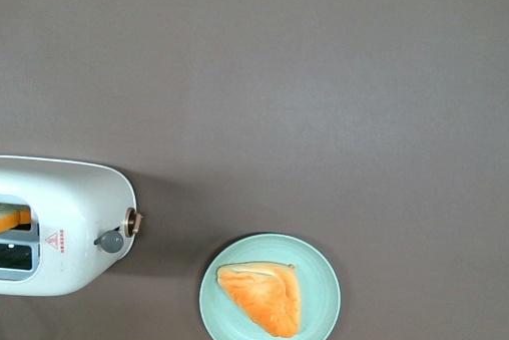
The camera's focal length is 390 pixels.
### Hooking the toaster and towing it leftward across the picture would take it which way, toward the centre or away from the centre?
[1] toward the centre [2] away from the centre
2

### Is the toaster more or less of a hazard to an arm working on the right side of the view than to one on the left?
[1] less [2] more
1

